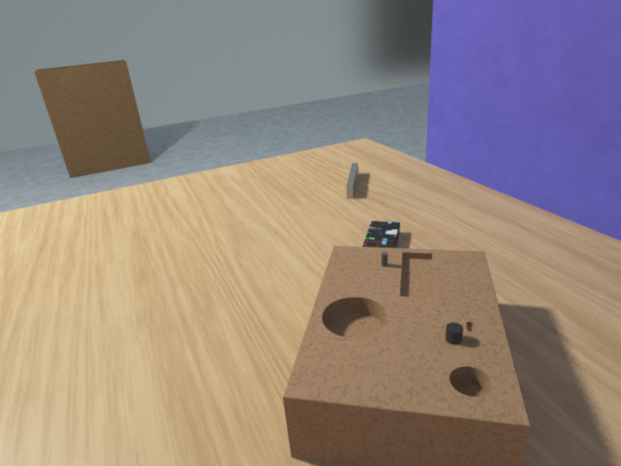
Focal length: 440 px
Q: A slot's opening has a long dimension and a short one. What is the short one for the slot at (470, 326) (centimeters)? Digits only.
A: 0.5
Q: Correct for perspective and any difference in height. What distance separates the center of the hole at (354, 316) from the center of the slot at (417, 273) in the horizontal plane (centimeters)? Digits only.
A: 8.0
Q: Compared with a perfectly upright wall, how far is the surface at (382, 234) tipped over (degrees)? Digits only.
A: 90
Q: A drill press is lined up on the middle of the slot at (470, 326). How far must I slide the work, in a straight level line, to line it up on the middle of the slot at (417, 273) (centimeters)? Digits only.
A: 7.7
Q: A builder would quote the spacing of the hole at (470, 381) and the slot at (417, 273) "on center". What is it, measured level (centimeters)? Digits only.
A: 12.4
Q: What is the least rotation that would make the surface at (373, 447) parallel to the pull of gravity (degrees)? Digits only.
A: 0
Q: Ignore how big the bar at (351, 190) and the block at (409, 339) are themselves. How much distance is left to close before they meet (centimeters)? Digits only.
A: 25.0
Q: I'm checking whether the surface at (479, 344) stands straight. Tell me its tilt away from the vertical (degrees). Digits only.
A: 90
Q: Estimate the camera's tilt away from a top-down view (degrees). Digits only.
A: 63
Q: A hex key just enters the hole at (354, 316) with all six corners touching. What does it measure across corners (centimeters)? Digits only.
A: 5.0
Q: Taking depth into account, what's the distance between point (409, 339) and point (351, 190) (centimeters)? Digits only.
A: 39.3
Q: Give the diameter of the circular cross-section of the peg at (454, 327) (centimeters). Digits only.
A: 1.1
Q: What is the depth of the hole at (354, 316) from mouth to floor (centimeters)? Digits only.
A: 1.6
